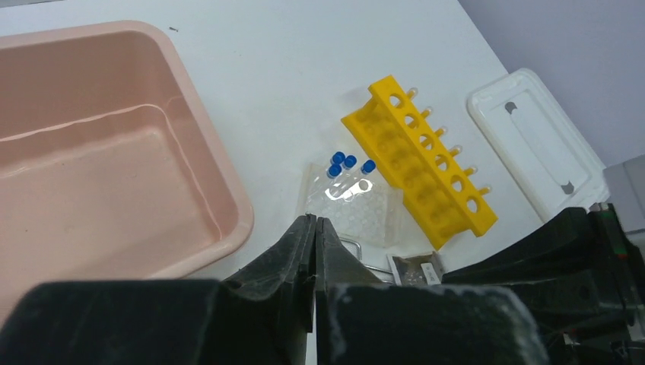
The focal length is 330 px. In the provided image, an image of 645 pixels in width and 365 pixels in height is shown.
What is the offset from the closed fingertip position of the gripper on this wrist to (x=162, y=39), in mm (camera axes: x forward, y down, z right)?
(128, -141, -135)

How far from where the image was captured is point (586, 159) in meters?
0.63

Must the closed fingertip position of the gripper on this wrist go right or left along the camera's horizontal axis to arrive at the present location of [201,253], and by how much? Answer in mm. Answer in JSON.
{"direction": "left", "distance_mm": 85}

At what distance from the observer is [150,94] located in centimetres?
34.7

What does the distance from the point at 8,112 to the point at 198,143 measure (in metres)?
0.18

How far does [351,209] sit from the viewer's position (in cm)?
44.5

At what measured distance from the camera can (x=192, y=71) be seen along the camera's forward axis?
436mm

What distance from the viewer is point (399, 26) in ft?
1.98

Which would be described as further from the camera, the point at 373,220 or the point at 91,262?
the point at 373,220

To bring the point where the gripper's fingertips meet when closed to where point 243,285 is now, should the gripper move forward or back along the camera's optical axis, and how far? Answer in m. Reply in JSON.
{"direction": "back", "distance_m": 0.077}

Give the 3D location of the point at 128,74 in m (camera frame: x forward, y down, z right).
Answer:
(0.315, -0.108, -0.191)

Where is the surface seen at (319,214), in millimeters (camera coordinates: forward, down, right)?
(428, 36, -10)

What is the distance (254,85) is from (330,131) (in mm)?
124

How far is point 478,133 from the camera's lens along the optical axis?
0.58 m

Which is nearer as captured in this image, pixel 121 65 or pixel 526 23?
pixel 121 65

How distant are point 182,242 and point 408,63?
1.520ft

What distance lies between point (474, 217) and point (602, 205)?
189 millimetres

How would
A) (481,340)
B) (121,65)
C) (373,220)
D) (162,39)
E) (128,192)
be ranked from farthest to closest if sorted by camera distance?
(373,220)
(128,192)
(121,65)
(162,39)
(481,340)

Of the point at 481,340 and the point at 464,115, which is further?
the point at 464,115

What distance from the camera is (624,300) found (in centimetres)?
17.4

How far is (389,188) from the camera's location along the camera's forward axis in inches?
18.76

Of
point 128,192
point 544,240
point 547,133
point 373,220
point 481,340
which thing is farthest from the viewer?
point 547,133

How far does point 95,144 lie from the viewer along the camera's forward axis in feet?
1.19

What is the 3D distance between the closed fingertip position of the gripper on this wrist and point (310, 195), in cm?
28.3

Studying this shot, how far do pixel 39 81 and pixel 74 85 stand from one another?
2.4cm

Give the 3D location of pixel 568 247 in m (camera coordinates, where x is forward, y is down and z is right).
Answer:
(0.204, 0.038, 0.151)

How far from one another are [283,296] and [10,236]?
0.39m
